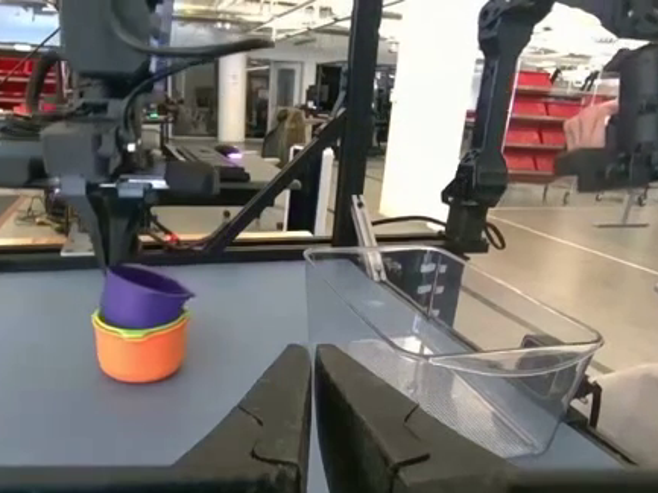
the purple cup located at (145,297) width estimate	6.9 cm
